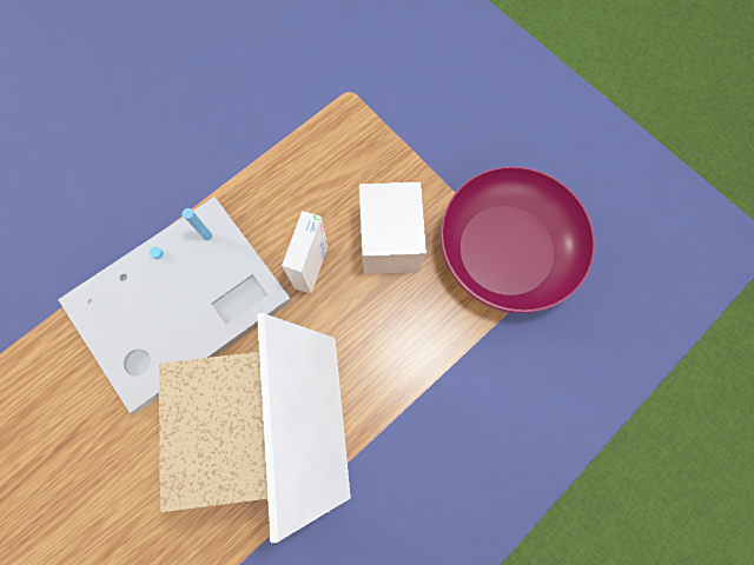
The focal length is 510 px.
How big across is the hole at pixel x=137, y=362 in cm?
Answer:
2.6 centimetres
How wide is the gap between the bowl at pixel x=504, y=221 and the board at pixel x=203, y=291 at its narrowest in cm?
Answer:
15.5 centimetres
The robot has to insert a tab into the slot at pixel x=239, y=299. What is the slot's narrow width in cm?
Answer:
2.6 centimetres
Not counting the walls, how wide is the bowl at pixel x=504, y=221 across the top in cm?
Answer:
14.5 centimetres
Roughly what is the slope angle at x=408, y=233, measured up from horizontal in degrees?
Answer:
0 deg
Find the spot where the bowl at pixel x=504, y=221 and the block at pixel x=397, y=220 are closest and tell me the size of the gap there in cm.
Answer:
1.9 centimetres
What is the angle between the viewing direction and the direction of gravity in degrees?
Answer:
15 deg
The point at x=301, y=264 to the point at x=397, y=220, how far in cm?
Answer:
10.0 centimetres
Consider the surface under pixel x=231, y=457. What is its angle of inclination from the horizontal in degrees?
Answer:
0 deg
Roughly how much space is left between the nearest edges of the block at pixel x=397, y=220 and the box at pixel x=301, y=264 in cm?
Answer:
3.5 centimetres
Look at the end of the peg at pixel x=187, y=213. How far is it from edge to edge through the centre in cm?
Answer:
1.0 centimetres
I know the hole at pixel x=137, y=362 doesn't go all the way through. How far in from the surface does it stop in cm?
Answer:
0.7 centimetres
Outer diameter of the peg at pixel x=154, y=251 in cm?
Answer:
1.1 centimetres
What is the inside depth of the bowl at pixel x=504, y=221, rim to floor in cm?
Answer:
4.0 centimetres
